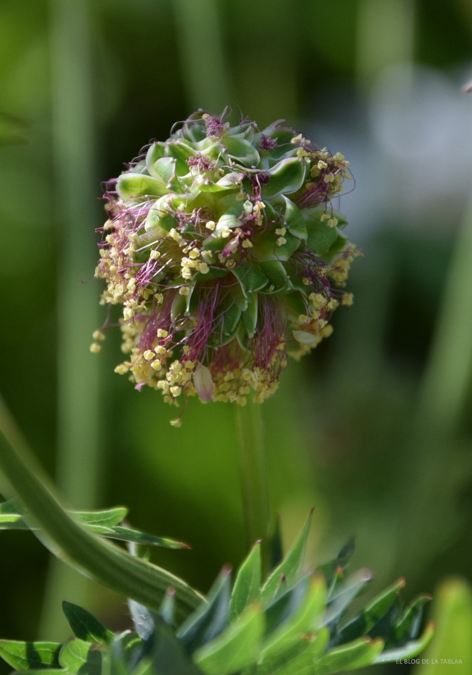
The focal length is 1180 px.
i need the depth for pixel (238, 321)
Close to 59 millimetres.
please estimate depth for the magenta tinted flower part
Somewhere near 57 millimetres.
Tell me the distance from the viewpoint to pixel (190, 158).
The camera is 58 millimetres from pixel (190, 158).
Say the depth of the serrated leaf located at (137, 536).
53 millimetres or so.
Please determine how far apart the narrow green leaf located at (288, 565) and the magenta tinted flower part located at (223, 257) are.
approx 15 millimetres
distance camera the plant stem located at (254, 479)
Somewhere near 62 millimetres.
